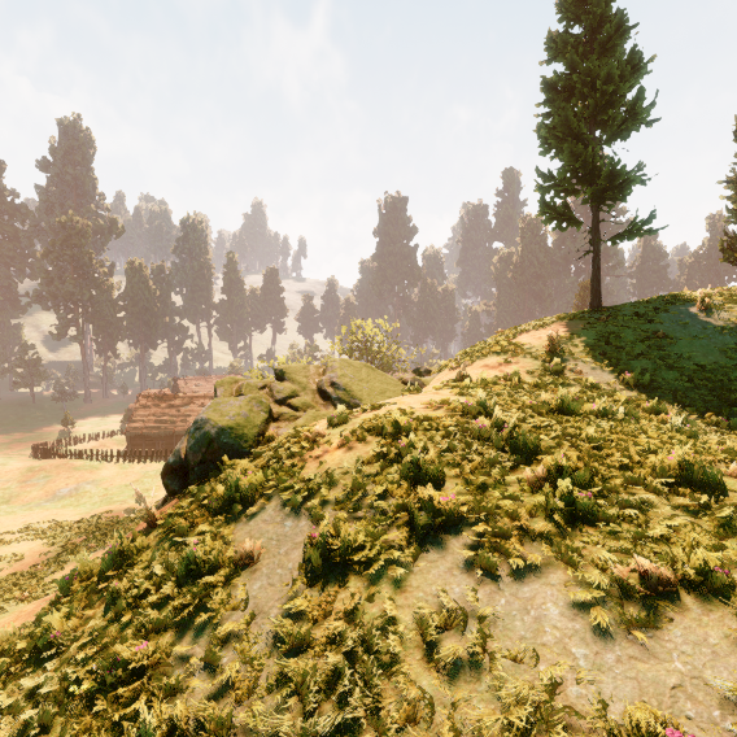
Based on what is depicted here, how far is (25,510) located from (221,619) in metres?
38.5

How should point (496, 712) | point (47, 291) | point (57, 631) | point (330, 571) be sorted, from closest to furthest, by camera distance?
point (496, 712)
point (330, 571)
point (57, 631)
point (47, 291)

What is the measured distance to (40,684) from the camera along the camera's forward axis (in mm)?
4928

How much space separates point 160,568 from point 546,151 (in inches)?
852

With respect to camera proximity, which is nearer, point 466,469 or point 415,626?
point 415,626

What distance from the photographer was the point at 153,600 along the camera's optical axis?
17.2 ft

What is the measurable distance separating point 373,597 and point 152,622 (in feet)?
8.88

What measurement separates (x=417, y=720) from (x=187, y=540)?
4508mm

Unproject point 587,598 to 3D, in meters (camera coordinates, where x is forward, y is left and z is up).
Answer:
(3.71, -2.01, -2.13)

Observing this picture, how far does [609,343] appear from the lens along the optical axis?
14.3m

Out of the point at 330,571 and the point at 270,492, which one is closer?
the point at 330,571

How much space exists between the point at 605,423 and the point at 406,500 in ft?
14.6

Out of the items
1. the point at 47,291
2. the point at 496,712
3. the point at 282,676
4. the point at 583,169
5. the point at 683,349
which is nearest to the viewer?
the point at 496,712

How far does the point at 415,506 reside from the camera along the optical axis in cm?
516

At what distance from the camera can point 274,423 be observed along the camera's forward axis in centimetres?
1034

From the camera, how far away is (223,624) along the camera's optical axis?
14.8 ft

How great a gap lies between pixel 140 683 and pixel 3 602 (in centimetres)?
1617

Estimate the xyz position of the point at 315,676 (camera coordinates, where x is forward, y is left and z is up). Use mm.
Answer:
(3623, 466, -2759)

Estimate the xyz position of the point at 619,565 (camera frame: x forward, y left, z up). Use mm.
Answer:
(3902, -2428, -1909)

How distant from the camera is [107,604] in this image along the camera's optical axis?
5.67 metres

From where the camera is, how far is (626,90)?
1673cm

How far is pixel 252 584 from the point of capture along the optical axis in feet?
16.1

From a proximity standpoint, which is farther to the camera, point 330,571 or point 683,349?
point 683,349
